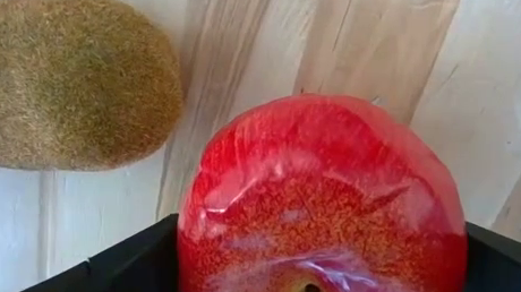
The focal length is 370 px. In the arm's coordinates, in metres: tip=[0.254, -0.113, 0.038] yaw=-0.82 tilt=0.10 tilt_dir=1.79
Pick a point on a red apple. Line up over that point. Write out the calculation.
Red apple: pixel (318, 221)
Spot straight below the gripper: (315, 231)
Error right in the image ~ 0.000 m
Error up in the image ~ 0.016 m
Image right, in the arm's axes = (cos(yaw), sin(yaw)) = (cos(-0.82), sin(-0.82)) = (0.682, -0.731)
Image up, in the arm's axes = (-sin(yaw), cos(yaw)) = (0.731, 0.682)
Move = error right * image right + error up * image up = 0.000 * (0.682, -0.731) + 0.016 * (0.731, 0.682) = (0.012, 0.011) m
New position = tip + move = (0.254, -0.113) + (0.012, 0.011) = (0.266, -0.102) m
Length of the move = sqrt(0.012**2 + 0.011**2) = 0.016 m
Already lined up (within 0.02 m)? 0.016 < 0.02, so yes
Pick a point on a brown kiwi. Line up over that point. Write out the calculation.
Brown kiwi: pixel (47, 78)
Spot straight below the gripper: (315, 231)
Error right in the image ~ -0.069 m
Error up in the image ~ 0.045 m
Image right, in the arm's axes = (cos(yaw), sin(yaw)) = (cos(-0.82), sin(-0.82)) = (0.682, -0.731)
Image up, in the arm's axes = (-sin(yaw), cos(yaw)) = (0.731, 0.682)
Move = error right * image right + error up * image up = -0.069 * (0.682, -0.731) + 0.045 * (0.731, 0.682) = (-0.014, 0.081) m
New position = tip + move = (0.254, -0.113) + (-0.014, 0.081) = (0.240, -0.032) m
Length of the move = sqrt((-0.014)**2 + 0.081**2) = 0.082 m
Already lined up (within 0.02 m)? 0.082 >= 0.02, so no
